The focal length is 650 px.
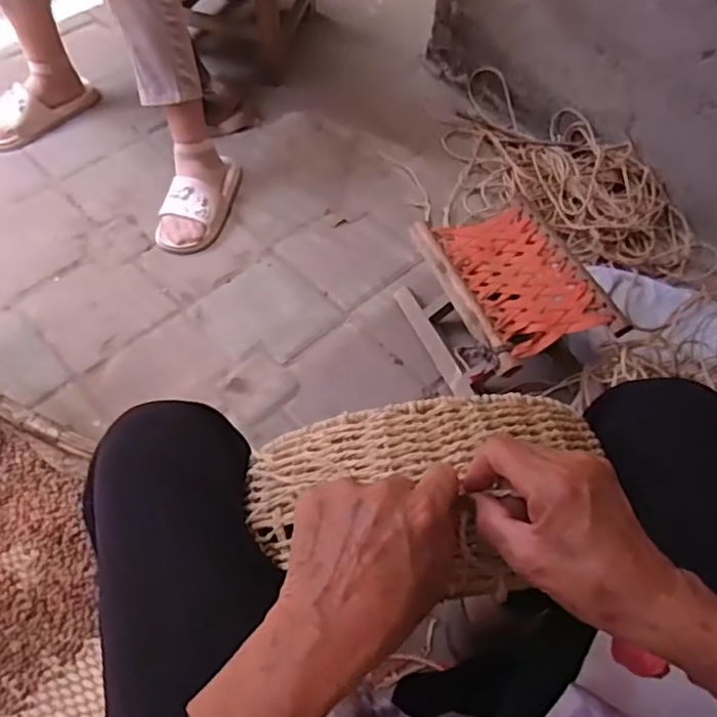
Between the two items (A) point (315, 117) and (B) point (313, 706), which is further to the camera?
(A) point (315, 117)

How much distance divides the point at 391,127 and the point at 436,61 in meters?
0.236

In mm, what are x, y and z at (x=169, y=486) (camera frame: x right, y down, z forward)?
(-139, 94, 477)

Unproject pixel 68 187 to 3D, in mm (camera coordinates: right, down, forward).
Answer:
(-597, -351, 1334)

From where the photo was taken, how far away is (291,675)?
0.296 metres

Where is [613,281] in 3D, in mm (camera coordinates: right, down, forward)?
(487, -148, 1242)

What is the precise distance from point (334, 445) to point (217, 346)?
690mm

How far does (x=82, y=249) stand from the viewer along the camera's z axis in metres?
1.205

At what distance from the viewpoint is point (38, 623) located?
32.52 inches

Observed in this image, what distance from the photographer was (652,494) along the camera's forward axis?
26.40 inches

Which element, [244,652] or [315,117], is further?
[315,117]

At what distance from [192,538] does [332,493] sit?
16.9cm

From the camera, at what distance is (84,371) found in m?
1.064

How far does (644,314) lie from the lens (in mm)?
1228

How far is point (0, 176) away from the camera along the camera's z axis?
1.328 metres

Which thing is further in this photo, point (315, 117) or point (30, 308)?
point (315, 117)

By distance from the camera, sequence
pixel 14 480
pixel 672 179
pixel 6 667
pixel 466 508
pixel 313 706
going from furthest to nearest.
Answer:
1. pixel 672 179
2. pixel 14 480
3. pixel 6 667
4. pixel 466 508
5. pixel 313 706

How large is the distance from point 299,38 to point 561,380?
1.134 m

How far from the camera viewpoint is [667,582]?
0.332 m

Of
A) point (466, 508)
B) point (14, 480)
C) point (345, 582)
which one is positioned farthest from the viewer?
point (14, 480)

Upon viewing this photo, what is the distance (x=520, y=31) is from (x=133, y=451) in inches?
49.94

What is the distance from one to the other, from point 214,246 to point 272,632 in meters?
1.002

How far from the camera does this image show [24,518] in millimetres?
899
